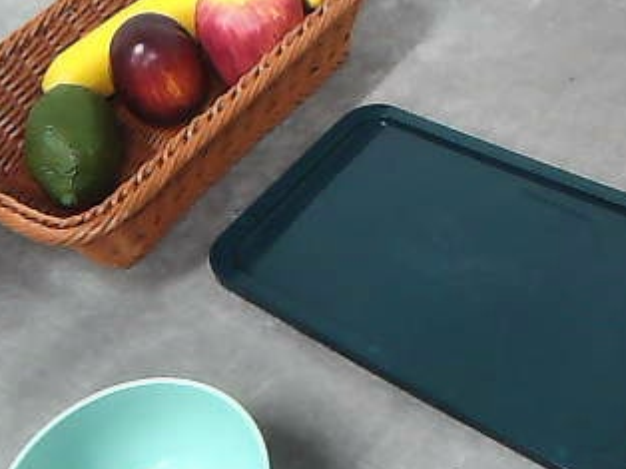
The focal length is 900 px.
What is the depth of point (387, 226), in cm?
50.7
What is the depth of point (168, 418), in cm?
41.5
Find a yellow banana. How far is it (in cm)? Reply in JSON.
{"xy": [82, 62], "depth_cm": 57.6}
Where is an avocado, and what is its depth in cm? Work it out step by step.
Location: (72, 138)
Opposite edges: (24, 146), (122, 146)
Apparent size = 122 − 24 = 98 px
Physical size ≈ 5.4 cm
Depth = focal length × physical size / apparent size = 900 × 5.4 / 98 = 49.6 cm
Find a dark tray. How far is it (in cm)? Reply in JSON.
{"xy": [547, 306], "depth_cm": 45.4}
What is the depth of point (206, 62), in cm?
58.0
